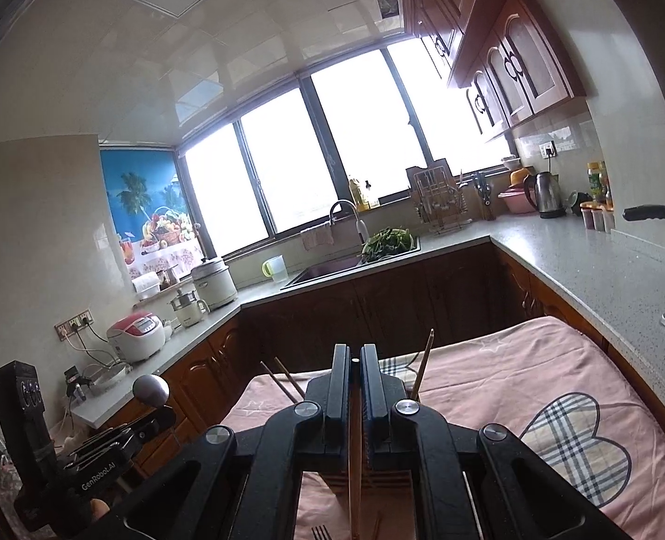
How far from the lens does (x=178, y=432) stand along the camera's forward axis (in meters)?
0.987

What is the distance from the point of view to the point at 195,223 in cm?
242.7

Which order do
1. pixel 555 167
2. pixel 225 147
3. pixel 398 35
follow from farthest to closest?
pixel 225 147
pixel 398 35
pixel 555 167

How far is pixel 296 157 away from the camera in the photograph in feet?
6.991

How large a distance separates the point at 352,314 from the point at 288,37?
1.752 meters

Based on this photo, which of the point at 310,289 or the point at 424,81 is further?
the point at 424,81

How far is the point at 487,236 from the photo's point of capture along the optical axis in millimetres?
1194

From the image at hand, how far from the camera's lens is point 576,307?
0.448 metres

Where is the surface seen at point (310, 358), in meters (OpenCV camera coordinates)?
(-0.136, 0.519, 1.637)

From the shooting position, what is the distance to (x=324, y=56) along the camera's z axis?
1.750m

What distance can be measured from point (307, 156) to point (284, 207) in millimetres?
442

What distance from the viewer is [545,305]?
67.8 centimetres

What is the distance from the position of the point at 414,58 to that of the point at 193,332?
2.368 metres

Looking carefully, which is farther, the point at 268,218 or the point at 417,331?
the point at 268,218

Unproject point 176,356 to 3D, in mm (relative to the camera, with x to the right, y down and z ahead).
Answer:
(-723, 389, 1141)

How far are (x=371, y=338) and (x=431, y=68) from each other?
1.956m

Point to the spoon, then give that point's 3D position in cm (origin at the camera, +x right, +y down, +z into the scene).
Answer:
(151, 389), at (-15.9, 10.1, 19.8)

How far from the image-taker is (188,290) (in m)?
1.648
